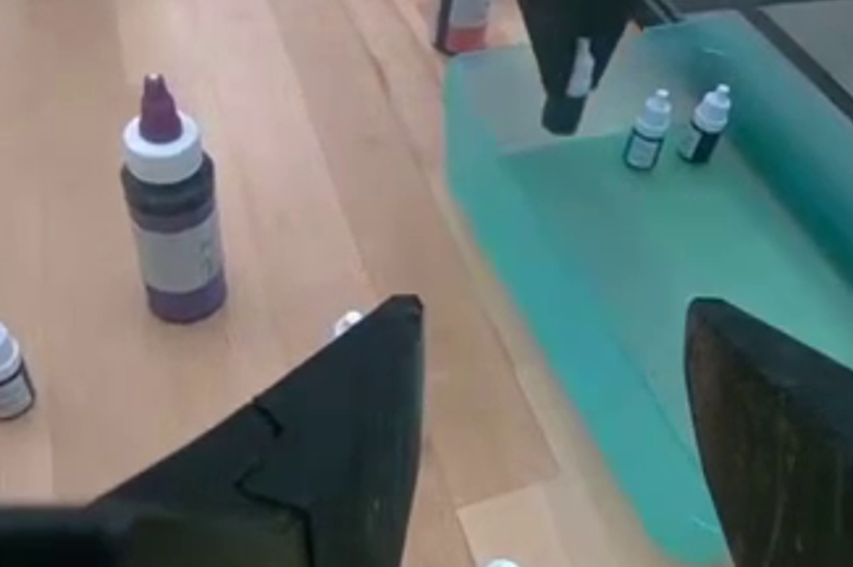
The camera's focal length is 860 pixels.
- To centre the translucent teal tray at <793, 227> in the frame, would a right or left pan of the camera help?
- right
- If the camera focused exactly on the purple bottle at <169, 171>, would the small whitish bottle at <652, 122> be blurred because it lies behind the focus or in front of the focus?
- behind the focus
- Which direction should a lid resting on the small whitish bottle at <652, 122> be shifted in the image to cover the purple bottle at <169, 171> instead, right or left?
- left
- In the camera's view, which direction should the gripper travel to reach the purple bottle at <169, 171>, right or left?
- left
